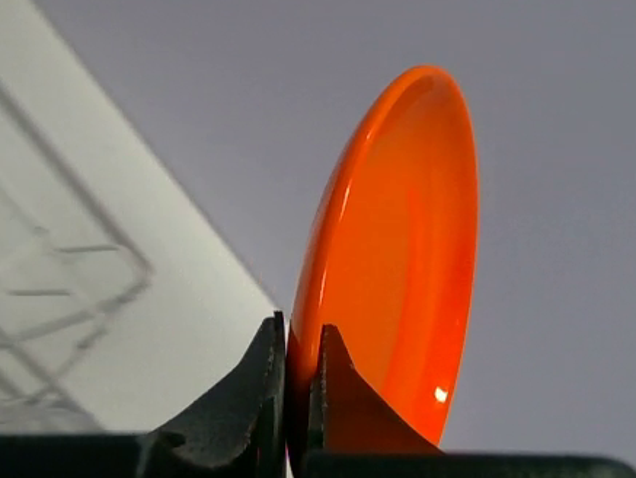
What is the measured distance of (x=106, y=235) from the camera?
0.615m

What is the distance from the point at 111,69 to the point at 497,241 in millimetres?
449

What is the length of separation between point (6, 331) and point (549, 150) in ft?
1.686

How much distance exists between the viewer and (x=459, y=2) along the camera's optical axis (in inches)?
18.29

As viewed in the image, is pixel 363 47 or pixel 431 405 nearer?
pixel 431 405

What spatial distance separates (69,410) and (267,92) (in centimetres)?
35.9

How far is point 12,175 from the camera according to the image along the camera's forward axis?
548mm

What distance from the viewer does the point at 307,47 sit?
20.94 inches

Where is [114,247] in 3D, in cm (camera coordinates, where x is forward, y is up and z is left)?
(62.0, -0.9, 22.0)

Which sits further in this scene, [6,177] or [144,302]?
[144,302]

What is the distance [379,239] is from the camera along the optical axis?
0.644 feet

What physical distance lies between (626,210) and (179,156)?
47.4cm

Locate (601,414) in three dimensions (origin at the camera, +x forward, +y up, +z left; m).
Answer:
(0.714, -0.226, -0.367)

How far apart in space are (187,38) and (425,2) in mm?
235

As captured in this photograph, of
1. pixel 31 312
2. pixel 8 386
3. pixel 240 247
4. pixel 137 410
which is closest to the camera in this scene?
pixel 8 386

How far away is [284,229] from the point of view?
2.248ft

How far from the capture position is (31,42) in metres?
0.603

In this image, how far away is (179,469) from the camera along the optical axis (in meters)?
0.043

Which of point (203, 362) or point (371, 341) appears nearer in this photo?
point (371, 341)

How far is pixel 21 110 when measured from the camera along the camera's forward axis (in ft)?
1.880

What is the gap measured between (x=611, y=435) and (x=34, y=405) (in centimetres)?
69.2

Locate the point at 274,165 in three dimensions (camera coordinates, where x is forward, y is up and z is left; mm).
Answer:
(629, 80, 47)

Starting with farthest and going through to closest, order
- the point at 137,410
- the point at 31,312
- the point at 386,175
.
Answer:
the point at 137,410
the point at 31,312
the point at 386,175
